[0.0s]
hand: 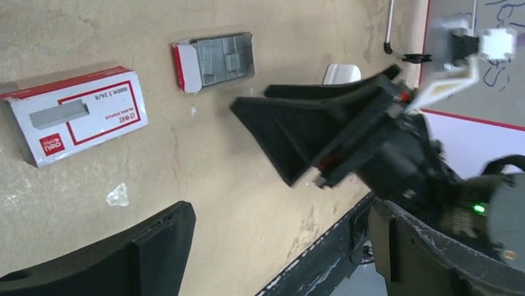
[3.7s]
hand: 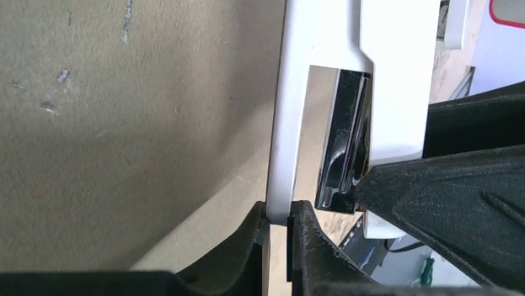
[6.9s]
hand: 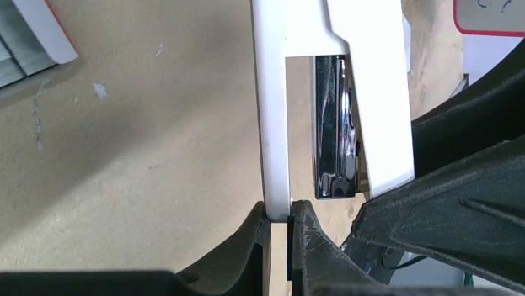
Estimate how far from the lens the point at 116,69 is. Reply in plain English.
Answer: The depth is 176 mm.
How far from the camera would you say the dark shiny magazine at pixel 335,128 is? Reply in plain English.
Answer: Depth: 127 mm.
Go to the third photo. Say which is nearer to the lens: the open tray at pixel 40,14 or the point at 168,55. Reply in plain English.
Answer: That would be the open tray at pixel 40,14.
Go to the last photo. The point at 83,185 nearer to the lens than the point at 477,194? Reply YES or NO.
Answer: NO
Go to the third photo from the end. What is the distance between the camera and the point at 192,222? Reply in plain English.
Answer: Estimated at 151 mm.
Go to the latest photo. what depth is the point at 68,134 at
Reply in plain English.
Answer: It's about 165 mm away.
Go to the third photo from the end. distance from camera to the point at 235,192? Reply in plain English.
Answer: Its depth is about 355 mm.
